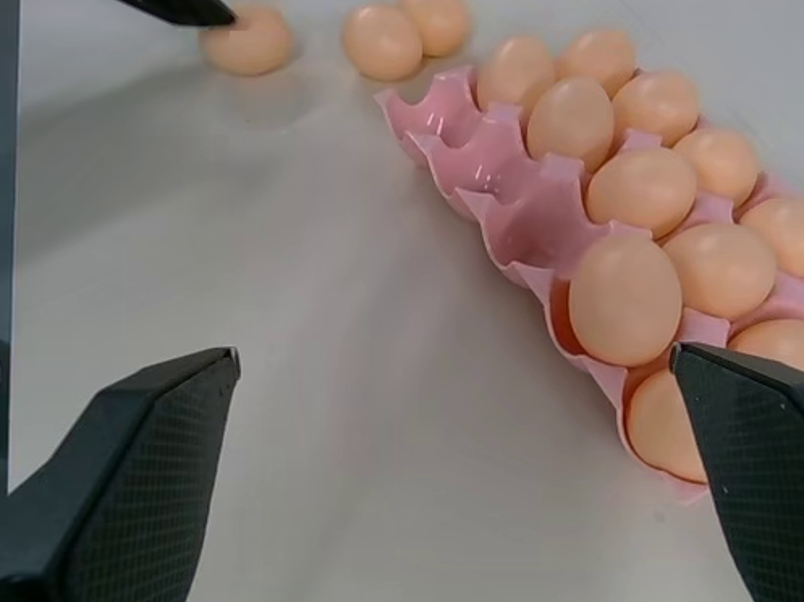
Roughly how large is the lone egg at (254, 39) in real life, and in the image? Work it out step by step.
Real size: about 4.9 cm
Opposite edges: (213, 66), (286, 20)
Size in the image = sqrt((286 - 213)^2 + (66 - 20)^2) = 86 px
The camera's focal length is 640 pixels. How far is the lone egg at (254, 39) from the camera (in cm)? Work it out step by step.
Distance from the camera = focal length * real size / size in the image = 640 * 4.9 / 86 = 36.5 cm
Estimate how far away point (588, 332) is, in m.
0.223
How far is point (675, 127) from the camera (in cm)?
30.1
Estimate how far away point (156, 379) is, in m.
0.079
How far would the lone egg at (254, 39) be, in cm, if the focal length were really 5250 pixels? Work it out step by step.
Distance from the camera = focal length * real size / size in the image = 5250 * 4.9 / 86 = 299.1 cm
